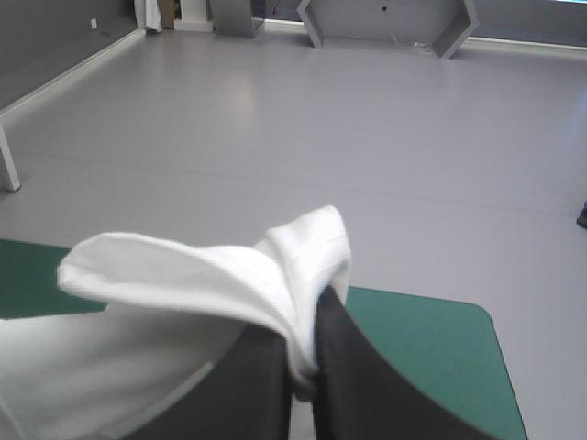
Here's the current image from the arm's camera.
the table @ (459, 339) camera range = 783 mm
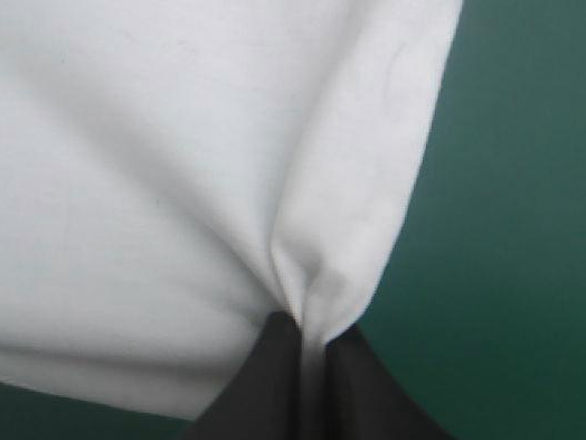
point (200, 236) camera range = 122 mm
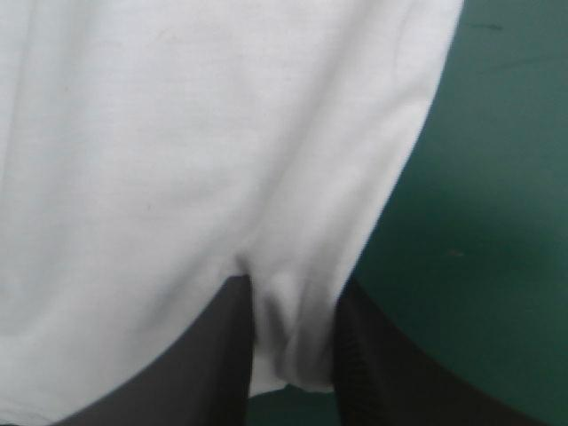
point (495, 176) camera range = 107 mm
